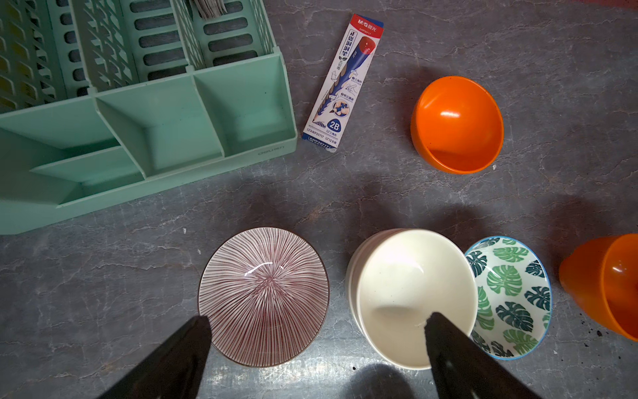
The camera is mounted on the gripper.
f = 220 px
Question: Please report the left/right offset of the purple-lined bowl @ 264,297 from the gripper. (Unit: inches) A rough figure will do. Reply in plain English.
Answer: The left-right offset of the purple-lined bowl @ 264,297 with respect to the end effector is 2 inches to the left.

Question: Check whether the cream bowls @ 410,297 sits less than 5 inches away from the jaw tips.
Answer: No

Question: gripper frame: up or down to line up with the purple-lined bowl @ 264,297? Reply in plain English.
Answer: In the tool frame, the vertical direction toward the purple-lined bowl @ 264,297 is down.

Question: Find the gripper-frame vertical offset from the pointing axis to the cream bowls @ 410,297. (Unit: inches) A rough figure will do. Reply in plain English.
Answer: The gripper's vertical error to the cream bowls @ 410,297, expressed in its own frame, is 5 inches down.

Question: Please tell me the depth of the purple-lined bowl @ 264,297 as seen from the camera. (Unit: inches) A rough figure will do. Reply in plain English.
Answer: The depth of the purple-lined bowl @ 264,297 is 9 inches.

